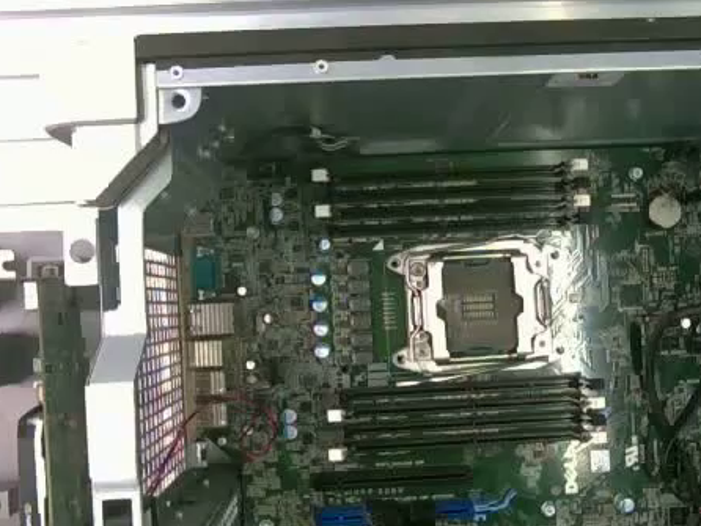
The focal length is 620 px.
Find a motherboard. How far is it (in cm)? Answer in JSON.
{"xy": [415, 325], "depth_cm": 35.7}
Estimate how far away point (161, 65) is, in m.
0.211
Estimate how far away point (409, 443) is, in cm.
35.8
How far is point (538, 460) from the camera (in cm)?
36.1
